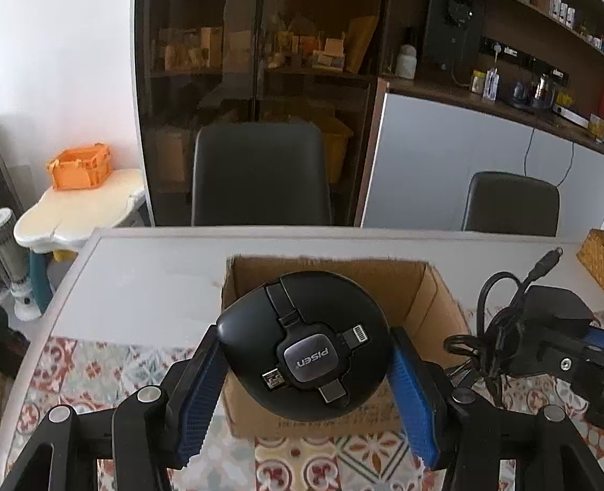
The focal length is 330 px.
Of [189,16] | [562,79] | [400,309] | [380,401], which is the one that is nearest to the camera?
[380,401]

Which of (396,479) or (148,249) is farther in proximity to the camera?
(148,249)

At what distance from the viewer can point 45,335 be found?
1.267ft

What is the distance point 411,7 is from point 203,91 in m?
0.947

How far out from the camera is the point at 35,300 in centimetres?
114.6

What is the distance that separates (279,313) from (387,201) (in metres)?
1.117

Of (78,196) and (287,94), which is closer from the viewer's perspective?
(287,94)

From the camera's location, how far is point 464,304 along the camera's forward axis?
521 mm

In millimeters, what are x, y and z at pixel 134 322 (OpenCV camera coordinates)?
(-254, 117, 439)

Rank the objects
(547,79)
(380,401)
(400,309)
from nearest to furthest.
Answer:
1. (380,401)
2. (400,309)
3. (547,79)

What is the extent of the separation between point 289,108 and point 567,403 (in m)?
1.194

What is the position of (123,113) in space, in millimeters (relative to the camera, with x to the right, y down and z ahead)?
(-836, -621, 1277)

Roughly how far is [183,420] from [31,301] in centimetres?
171.9

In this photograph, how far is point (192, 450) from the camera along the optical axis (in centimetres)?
7.2

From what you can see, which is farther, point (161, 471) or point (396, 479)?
point (396, 479)

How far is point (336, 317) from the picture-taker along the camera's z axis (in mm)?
101

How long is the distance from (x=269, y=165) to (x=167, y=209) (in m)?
0.606

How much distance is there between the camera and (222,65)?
97.8 centimetres

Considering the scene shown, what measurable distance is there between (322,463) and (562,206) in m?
1.501

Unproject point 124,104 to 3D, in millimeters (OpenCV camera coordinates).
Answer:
(-825, -654, 1253)

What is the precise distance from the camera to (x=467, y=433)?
63 millimetres

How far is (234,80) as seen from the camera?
3.333 ft

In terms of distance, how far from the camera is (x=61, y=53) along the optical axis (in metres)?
1.032
